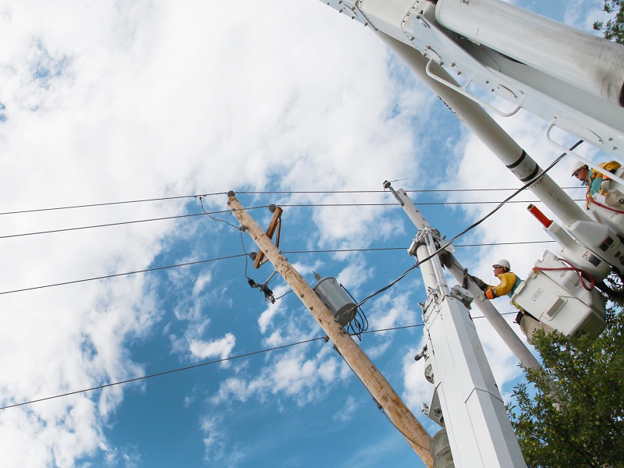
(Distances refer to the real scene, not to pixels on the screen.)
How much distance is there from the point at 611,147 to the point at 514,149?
3.20 metres

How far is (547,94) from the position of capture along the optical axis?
305 centimetres

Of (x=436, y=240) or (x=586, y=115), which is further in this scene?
(x=436, y=240)

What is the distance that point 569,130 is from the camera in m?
3.01

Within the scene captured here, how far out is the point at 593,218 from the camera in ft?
25.1

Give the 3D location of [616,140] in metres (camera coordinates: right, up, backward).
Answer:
(1.61, 0.49, -2.74)

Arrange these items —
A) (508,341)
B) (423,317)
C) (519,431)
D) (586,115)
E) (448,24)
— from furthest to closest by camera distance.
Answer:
(508,341) → (519,431) → (423,317) → (448,24) → (586,115)

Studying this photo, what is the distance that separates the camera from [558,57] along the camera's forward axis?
8.63ft

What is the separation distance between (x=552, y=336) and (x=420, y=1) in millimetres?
4600

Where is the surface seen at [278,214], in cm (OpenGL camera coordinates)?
(-63, 36, -990)

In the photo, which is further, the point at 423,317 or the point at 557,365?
the point at 557,365

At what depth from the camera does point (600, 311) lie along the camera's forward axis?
22.3 feet

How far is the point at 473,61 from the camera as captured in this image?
356 cm

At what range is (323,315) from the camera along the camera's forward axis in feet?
24.9

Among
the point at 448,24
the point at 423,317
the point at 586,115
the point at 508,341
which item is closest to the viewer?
the point at 586,115

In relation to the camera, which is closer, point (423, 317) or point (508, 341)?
point (423, 317)

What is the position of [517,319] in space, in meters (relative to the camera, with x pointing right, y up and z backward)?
(2.93, -1.22, -7.41)

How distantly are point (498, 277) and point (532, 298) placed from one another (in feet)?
1.68

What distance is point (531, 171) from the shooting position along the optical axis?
6.05 metres

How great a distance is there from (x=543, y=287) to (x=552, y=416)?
178 cm

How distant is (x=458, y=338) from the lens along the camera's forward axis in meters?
4.21

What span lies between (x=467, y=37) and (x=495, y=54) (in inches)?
11.8

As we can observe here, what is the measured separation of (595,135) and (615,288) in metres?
5.21
